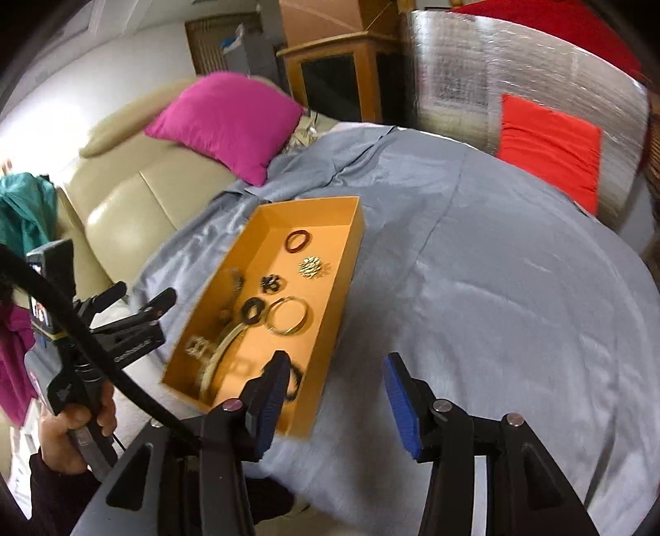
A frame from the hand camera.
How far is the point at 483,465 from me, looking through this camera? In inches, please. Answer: 7.5 inches or so.
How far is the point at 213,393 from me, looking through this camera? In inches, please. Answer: 11.7 inches or so.
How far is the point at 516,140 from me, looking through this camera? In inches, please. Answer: 22.2 inches or so.
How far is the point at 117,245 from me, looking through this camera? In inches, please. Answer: 18.8 inches or so.
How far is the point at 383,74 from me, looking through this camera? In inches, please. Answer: 27.4 inches or so.
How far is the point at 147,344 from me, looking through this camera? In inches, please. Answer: 6.2 inches or so.
